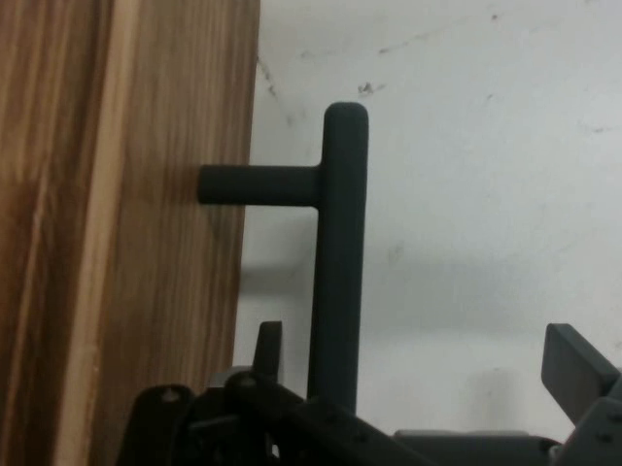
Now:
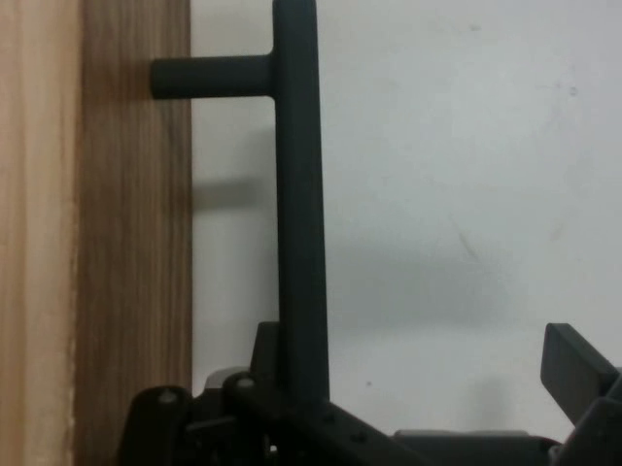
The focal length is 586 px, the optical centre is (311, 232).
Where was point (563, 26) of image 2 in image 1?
out of view
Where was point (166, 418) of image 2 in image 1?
on the gripper
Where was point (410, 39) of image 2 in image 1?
out of view
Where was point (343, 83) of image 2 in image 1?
out of view
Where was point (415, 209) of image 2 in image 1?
out of view
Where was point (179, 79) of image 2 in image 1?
moved
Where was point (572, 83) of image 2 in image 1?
out of view
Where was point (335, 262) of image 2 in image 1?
out of view
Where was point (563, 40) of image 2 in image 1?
out of view
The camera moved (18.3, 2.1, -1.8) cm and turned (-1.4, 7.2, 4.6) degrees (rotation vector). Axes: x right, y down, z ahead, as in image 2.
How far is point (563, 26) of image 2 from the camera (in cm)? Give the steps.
Match in image 1: out of view, so can't triangulate
Depth by eye ≈ 26.3 cm
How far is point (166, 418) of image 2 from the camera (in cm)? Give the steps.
Match in image 1: it moves with the camera, so can't triangulate
Depth by eye ≈ 11.1 cm
